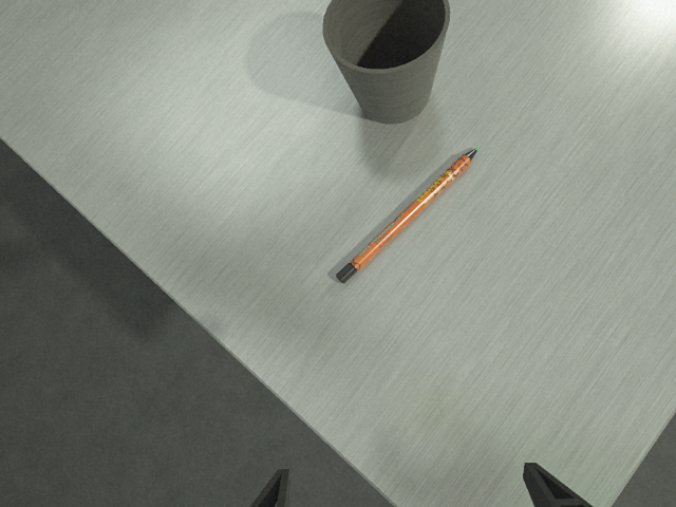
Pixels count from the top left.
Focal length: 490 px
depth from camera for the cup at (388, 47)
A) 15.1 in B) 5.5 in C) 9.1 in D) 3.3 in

A

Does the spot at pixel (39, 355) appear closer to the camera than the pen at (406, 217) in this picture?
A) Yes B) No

B

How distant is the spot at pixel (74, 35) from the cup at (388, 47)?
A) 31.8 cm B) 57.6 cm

A

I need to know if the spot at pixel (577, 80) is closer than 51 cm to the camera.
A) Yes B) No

A

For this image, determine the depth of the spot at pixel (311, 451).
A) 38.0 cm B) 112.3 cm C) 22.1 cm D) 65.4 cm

B

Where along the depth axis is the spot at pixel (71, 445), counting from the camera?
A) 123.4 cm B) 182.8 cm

A

